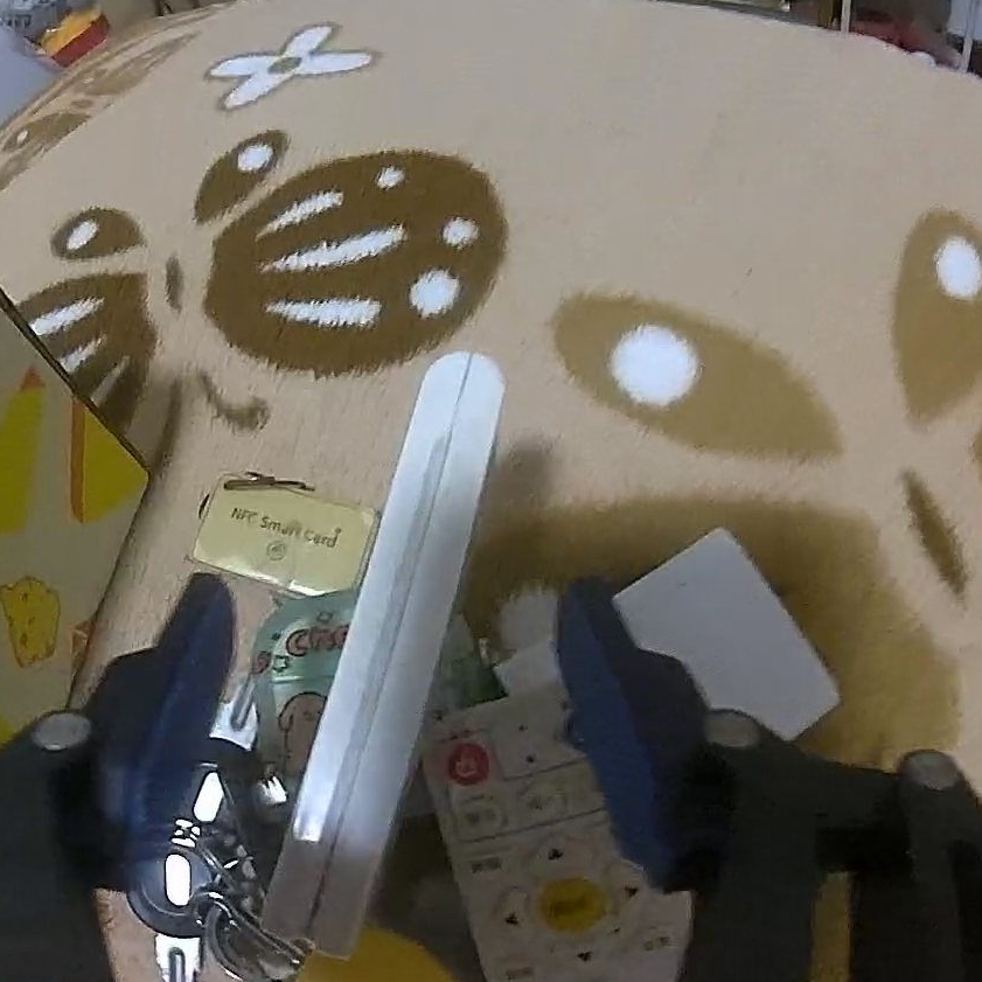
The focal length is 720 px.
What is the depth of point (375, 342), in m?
0.23
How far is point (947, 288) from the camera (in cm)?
18.7
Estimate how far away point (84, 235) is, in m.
0.31
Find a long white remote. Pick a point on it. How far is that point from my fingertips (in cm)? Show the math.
Where the fingertips would meet: at (399, 605), depth ≈ 12.9 cm
Long white remote: at (404, 624), depth ≈ 10.9 cm
Forward = object depth − fingertip depth = 10.9 − 12.9 = -2.0 cm
Right of the fingertips ≈ 0.1 cm
Down from the fingertips ≈ -0.3 cm
Total distance = √(forward² + right² + down²) = √((-2.0)² + 0.1² + (-0.3)²) = 2.0 cm
